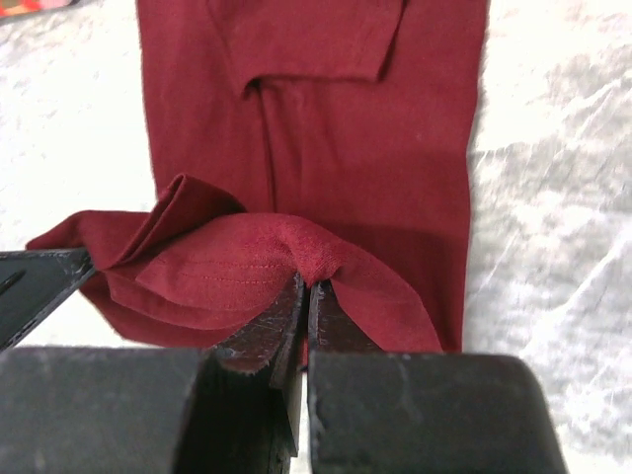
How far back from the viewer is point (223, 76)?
274 millimetres

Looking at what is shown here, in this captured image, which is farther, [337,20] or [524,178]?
[337,20]

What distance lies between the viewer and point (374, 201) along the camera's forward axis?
239mm

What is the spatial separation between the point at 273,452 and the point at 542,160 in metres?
0.200

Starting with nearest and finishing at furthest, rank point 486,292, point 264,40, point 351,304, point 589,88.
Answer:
point 351,304 → point 589,88 → point 486,292 → point 264,40

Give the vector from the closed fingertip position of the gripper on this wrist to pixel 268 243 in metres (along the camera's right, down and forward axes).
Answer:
(-0.018, -0.015, 0.016)

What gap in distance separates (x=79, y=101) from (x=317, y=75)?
25.2cm

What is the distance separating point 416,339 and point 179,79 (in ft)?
0.821

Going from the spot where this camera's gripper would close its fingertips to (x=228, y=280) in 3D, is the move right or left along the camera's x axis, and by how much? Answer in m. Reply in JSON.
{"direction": "left", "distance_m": 0.035}

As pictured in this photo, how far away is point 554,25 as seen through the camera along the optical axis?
19.5 cm

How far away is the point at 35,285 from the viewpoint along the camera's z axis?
20.0 centimetres

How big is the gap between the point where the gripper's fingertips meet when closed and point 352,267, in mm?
17

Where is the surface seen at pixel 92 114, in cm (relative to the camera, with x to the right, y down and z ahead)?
(-21.0, -11.0, 35.0)

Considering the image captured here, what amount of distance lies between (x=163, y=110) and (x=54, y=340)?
0.295 m

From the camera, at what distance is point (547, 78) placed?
0.653 ft

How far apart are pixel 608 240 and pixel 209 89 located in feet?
0.873

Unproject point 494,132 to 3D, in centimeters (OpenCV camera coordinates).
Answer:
(9.4, -5.6, 21.3)

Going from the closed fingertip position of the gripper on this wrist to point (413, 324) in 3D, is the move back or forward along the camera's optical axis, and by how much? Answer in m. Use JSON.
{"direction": "forward", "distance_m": 0.040}

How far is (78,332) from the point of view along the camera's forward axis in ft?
1.305

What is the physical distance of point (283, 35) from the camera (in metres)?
0.249

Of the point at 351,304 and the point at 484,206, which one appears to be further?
the point at 484,206

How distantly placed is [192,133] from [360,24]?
0.146 m

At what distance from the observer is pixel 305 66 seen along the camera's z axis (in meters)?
0.241

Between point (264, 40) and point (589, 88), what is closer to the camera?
point (589, 88)

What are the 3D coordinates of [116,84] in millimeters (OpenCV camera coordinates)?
(-180, -130, 332)

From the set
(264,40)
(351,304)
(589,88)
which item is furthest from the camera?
(264,40)

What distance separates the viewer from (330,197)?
249 millimetres
